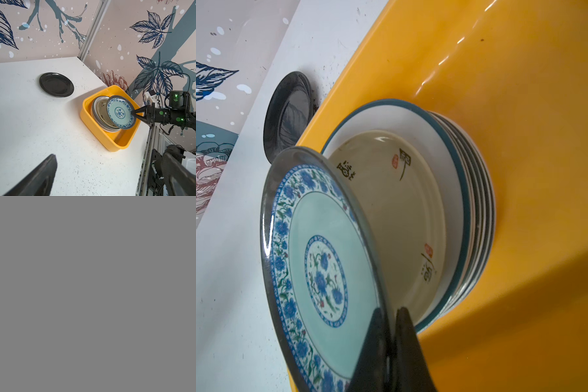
Left or right: which way must the jaws travel to line up with the plastic bin at (x=94, y=131)? -> Left
Left or right: which way must the jaws travel to line up with the blue-flowered plate at (x=119, y=114)? -> Right
Along the approach vector, what's the offset from the TCP to the plastic bin at (x=94, y=131)? -> About 273 mm
if the hand moves 200 mm straight ahead, does it still fall short of the blue-flowered plate at (x=119, y=114) -> Yes
